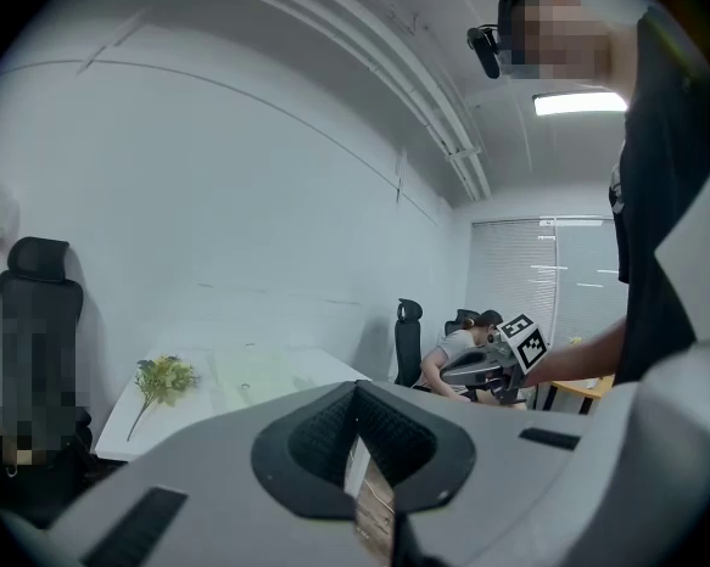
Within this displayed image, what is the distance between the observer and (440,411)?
6.6cm

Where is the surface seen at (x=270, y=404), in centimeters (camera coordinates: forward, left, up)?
(6.9, 3.8, -5.5)

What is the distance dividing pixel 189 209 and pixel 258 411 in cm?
97.2

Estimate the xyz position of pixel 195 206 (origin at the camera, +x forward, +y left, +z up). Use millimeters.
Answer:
(634, 718, 354)

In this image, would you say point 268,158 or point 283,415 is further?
point 268,158

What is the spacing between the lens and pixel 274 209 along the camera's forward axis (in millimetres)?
887

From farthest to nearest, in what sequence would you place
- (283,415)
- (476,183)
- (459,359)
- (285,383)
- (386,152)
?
(476,183) > (386,152) > (285,383) > (459,359) > (283,415)

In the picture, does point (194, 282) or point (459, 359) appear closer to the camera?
point (459, 359)

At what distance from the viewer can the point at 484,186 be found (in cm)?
191.9

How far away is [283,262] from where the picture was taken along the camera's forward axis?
3.095ft

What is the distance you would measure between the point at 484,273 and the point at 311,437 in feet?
8.645

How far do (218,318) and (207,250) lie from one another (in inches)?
12.72

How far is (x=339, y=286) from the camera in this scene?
119.7 centimetres

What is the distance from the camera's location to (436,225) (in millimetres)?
2099

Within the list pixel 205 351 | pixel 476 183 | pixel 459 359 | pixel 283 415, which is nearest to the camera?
pixel 283 415

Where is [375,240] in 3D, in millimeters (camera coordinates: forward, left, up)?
(1406, -162, 338)

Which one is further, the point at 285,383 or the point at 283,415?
the point at 285,383

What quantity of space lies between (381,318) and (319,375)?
85.6cm

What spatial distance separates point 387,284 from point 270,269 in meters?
0.952

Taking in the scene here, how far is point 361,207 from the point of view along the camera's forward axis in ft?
4.225

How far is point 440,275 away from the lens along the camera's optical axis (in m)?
2.219

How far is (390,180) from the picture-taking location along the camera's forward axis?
149.7cm

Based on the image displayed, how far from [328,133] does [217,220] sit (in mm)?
945
